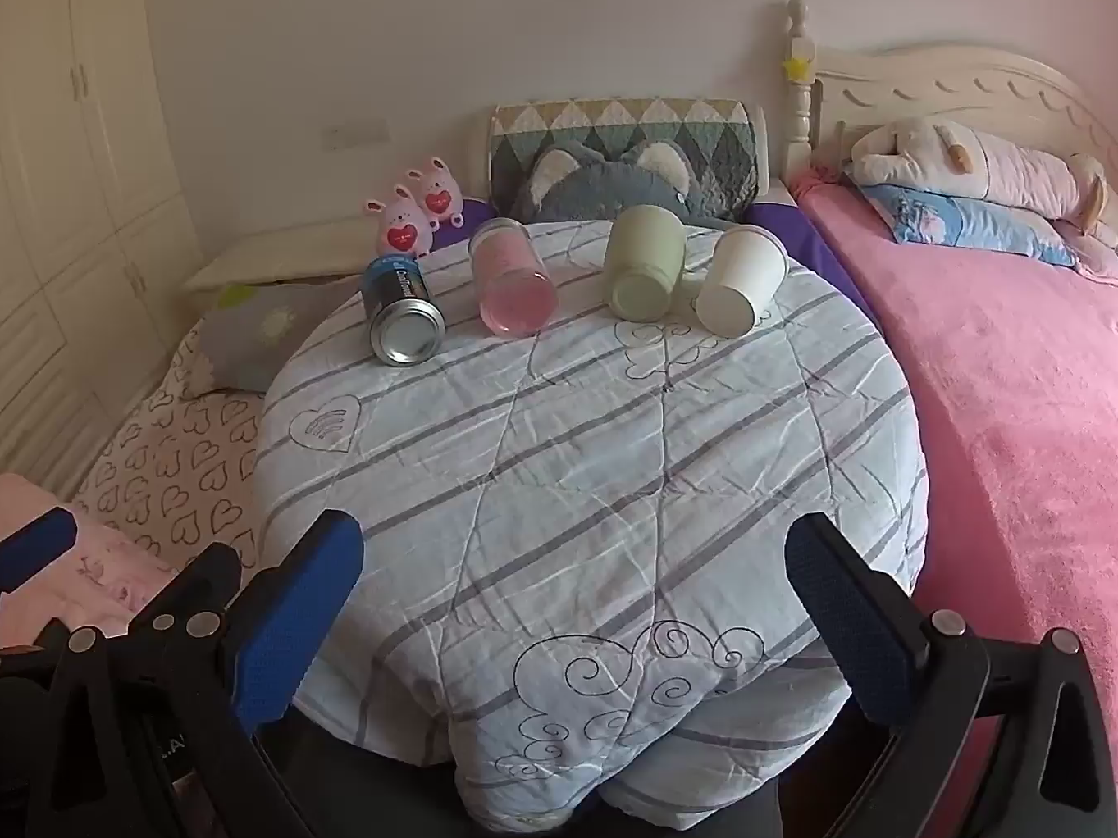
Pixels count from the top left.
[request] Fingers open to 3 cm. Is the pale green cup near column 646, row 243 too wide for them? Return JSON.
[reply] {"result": true}
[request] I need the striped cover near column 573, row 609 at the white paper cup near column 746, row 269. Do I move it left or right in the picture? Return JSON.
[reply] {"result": "right"}
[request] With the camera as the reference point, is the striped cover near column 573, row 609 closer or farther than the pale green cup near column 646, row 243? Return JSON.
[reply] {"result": "closer"}
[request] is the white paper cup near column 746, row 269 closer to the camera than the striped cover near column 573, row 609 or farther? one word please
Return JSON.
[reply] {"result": "farther"}
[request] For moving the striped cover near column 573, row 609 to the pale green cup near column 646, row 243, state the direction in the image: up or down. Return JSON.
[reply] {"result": "up"}
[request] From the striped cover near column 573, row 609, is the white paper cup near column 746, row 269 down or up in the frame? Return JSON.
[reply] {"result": "up"}
